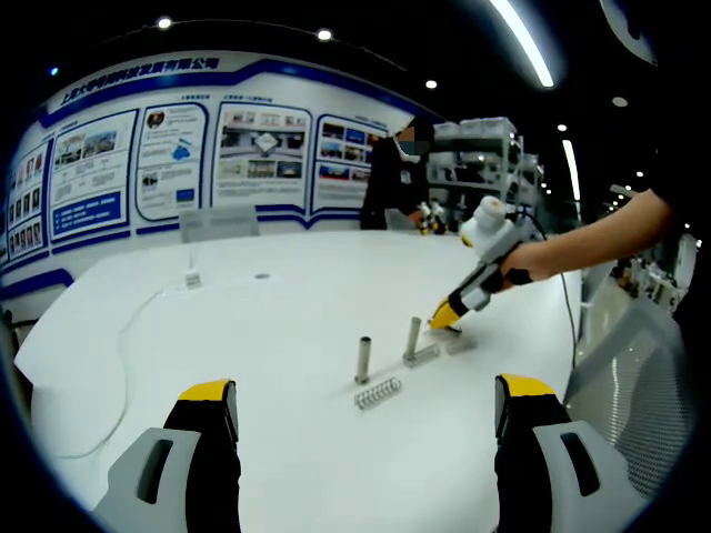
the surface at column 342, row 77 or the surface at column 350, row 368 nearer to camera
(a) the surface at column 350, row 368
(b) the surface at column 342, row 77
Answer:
(a)
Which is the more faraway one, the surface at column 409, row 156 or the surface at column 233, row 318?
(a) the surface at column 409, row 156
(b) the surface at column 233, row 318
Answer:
(a)
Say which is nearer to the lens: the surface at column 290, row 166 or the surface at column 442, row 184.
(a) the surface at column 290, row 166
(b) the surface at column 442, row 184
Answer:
(a)
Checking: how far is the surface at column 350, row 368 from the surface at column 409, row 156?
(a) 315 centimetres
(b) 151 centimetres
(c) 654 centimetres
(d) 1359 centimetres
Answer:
(b)
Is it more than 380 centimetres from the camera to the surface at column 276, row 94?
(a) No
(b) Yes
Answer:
(a)
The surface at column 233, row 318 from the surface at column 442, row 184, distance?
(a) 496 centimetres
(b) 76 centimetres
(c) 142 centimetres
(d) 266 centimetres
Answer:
(d)
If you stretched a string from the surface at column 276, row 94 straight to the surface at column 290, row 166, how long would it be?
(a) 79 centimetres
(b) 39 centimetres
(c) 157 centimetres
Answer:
(a)
